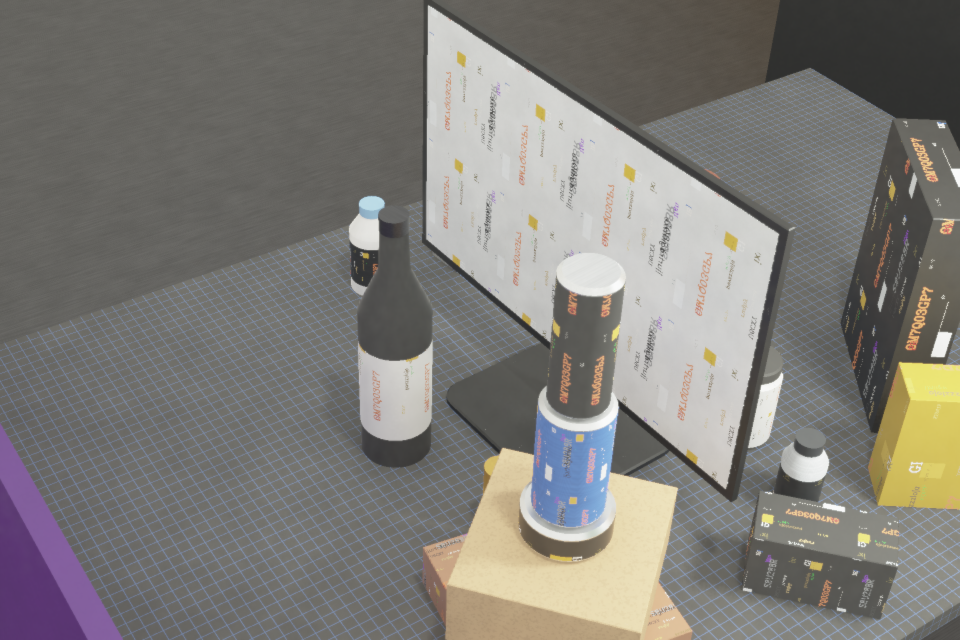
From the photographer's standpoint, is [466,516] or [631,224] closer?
[631,224]

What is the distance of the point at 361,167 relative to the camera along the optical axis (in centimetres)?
314.0

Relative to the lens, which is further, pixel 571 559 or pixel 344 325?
pixel 344 325

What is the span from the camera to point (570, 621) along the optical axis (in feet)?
3.77

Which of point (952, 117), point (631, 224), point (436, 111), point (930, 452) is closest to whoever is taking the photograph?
point (631, 224)

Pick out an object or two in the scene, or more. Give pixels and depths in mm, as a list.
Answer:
- can (572, 465): 1120 mm
- bottle (395, 352): 1350 mm

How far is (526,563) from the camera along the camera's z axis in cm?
118.6

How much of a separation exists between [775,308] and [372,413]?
1.503 feet

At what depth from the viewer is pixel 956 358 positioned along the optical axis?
1.62 meters

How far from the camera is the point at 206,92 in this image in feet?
11.10

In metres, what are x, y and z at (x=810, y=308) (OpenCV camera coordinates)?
(0.410, -0.014, 1.689)

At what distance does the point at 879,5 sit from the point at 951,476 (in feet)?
4.63

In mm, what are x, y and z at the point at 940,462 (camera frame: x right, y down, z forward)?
(469, 145, 1387)

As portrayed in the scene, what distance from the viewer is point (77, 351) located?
1582mm

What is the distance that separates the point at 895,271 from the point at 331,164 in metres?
1.89

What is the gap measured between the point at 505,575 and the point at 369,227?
57.9 centimetres

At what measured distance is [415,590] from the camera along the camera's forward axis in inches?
52.06

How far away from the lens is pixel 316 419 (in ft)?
4.94
